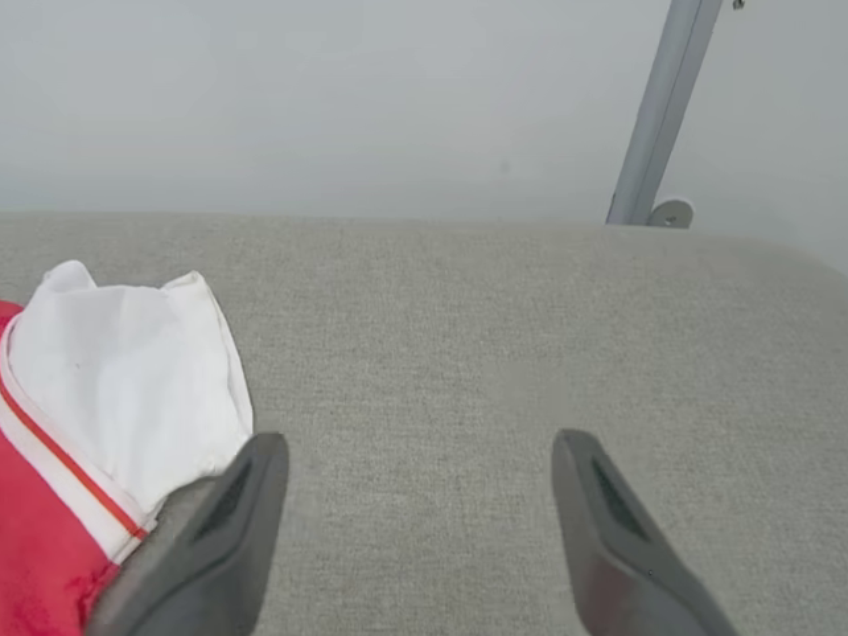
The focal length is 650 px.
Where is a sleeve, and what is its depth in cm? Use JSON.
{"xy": [120, 362], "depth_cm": 28.4}
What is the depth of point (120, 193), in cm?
54.1
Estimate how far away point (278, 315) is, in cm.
33.6
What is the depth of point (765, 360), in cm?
34.0
